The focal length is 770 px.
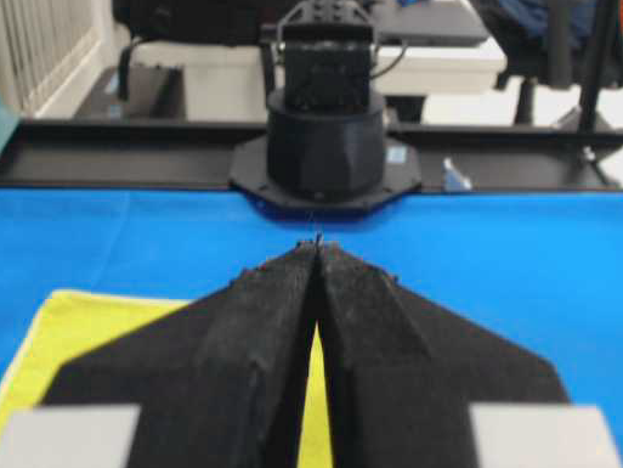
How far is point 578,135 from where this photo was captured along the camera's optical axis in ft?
3.24

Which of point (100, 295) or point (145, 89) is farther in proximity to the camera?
point (145, 89)

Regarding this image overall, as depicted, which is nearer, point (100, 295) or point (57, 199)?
point (100, 295)

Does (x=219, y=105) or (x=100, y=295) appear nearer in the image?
(x=100, y=295)

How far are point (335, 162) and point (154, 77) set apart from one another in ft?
3.14

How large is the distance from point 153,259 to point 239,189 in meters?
0.68

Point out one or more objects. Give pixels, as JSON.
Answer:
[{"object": "towel", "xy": [80, 350]}]

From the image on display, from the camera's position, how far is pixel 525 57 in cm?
228.2

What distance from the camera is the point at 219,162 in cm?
91.5

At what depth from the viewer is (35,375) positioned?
104 mm

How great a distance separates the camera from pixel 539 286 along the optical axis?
13.0 centimetres

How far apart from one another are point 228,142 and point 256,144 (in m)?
0.07

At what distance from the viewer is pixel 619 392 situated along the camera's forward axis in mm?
97

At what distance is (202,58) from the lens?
1.54 meters

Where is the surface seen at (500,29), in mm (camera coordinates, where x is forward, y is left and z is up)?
(2305, -565, 609)

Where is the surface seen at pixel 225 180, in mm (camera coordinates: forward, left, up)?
(875, 98, 60)

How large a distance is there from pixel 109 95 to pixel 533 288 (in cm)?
158.3

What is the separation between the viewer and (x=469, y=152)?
3.148 ft
